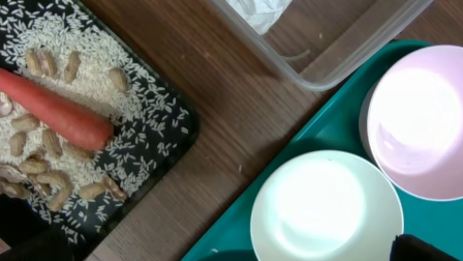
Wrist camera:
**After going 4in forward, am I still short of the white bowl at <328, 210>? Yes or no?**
yes

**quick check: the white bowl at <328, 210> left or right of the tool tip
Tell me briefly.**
Looks like right.

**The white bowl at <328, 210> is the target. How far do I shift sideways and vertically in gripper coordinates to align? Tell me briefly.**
Shift 3.4in to the right and 4.9in down.

